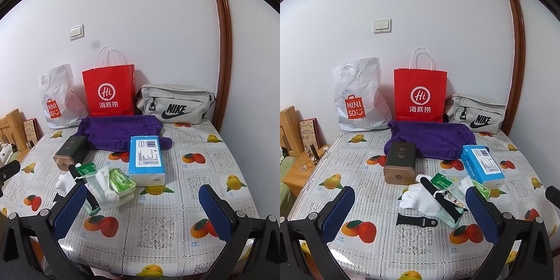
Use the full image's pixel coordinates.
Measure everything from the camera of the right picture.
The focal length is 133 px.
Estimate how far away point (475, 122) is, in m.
0.584
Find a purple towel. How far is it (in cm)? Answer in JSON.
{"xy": [430, 137], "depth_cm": 55.3}
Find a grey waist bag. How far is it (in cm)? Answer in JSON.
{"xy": [475, 114], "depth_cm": 56.9}
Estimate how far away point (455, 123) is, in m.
0.599
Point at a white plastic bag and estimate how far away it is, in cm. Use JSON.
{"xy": [359, 97], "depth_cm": 46.0}
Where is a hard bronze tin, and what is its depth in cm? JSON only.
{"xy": [400, 164], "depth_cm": 33.7}
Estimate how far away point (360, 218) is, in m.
0.269
